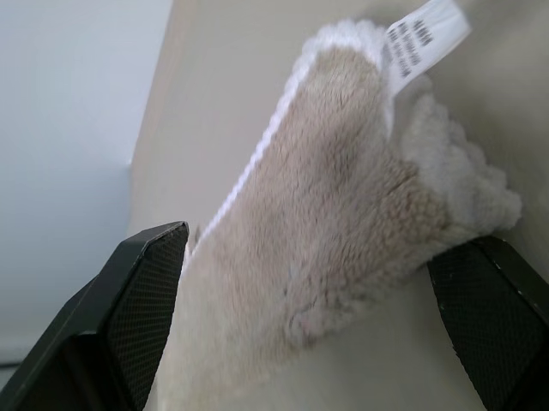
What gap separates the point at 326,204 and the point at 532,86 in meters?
0.055

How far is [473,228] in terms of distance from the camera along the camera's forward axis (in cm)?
7.1

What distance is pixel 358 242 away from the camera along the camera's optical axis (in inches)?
3.17

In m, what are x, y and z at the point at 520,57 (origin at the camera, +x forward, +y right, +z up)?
(0.077, 0.058, 0.034)

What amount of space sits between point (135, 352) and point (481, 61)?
103 millimetres

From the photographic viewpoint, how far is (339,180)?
9.5 centimetres

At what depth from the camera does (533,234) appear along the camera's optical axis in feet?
0.236

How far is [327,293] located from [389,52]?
64mm

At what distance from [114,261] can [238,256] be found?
9.0 cm

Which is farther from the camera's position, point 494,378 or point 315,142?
point 315,142

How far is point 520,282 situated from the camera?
64mm

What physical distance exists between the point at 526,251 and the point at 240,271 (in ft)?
0.361

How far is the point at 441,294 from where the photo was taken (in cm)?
7.6

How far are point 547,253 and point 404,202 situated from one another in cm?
3.1

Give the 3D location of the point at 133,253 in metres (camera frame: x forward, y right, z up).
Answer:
(0.072, -0.029, -0.010)

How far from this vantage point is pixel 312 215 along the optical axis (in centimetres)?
10.5

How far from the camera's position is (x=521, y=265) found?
2.66 inches

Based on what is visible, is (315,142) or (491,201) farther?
(315,142)

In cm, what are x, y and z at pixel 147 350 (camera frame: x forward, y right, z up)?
(7.1, -2.6, -3.1)

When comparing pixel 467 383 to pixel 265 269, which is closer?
pixel 467 383

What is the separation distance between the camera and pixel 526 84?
7.6cm
